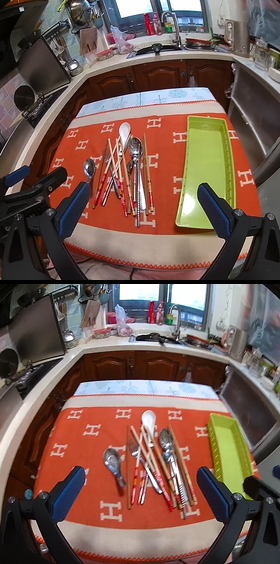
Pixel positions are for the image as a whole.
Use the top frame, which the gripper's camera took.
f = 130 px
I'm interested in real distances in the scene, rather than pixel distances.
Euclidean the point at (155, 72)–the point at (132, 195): 0.814 m
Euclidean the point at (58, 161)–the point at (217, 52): 1.162 m
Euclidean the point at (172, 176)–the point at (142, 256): 0.205 m
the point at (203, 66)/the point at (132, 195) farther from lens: the point at (203, 66)
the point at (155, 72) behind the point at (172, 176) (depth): 0.522 m
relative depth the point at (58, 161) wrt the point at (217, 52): -0.243 m
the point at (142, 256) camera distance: 0.196 m
